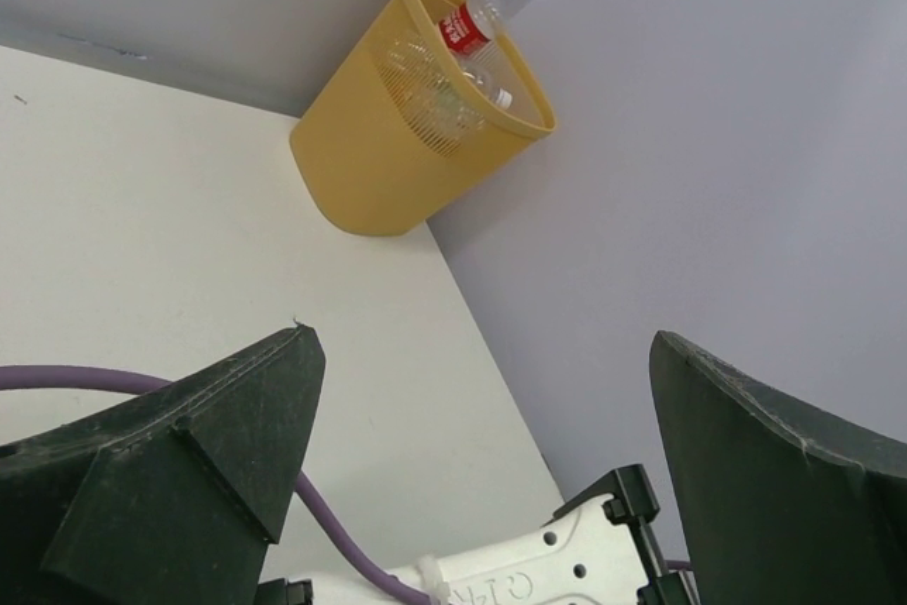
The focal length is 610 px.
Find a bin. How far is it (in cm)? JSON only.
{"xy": [388, 164], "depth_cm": 78.8}
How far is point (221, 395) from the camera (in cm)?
9.8
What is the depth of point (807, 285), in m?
0.787
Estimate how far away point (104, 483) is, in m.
0.072
